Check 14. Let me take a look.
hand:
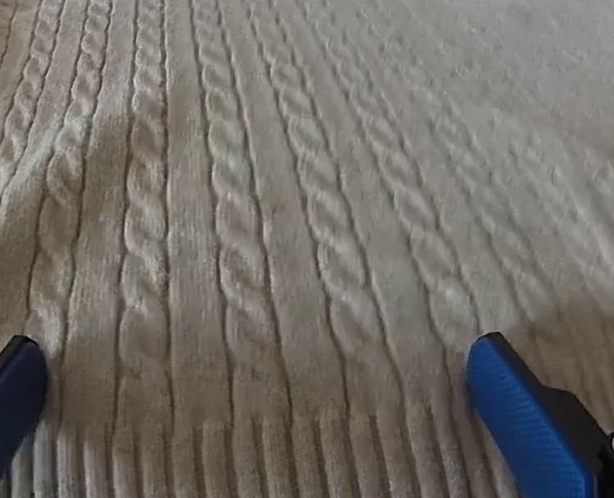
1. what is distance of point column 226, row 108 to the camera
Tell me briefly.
165 mm or so.
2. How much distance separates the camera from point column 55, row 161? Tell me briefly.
142 mm from the camera.
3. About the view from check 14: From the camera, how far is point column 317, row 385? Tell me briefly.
I'd say 109 mm.
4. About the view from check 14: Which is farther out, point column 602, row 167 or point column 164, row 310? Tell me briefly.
Point column 602, row 167 is the more distant one.
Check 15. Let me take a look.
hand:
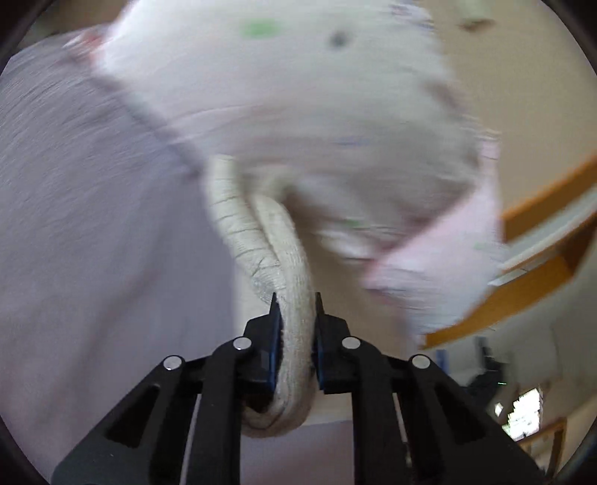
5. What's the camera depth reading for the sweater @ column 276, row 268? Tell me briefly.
115 mm or so.
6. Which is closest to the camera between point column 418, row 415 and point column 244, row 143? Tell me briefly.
Point column 418, row 415, by the look of it.
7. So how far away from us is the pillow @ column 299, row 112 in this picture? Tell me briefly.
Around 188 mm.
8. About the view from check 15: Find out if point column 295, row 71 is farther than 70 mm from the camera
Yes
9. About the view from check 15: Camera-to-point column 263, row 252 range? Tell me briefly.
I'd say 120 mm.
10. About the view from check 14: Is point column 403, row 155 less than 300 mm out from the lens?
Yes
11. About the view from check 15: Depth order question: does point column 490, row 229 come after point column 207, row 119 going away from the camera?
Yes
